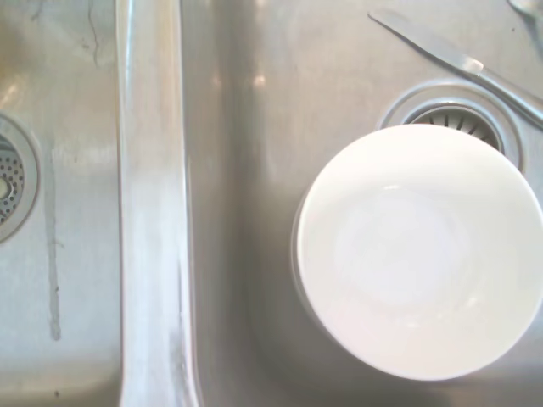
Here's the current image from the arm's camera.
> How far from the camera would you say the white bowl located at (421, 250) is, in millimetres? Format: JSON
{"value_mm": 353}
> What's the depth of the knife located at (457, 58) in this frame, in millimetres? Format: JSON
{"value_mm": 439}
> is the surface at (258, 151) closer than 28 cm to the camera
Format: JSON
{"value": false}
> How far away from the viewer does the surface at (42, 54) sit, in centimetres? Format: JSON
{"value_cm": 43.8}
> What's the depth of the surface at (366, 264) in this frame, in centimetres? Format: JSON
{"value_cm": 35.0}
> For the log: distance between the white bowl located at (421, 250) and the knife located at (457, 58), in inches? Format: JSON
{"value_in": 7.4}
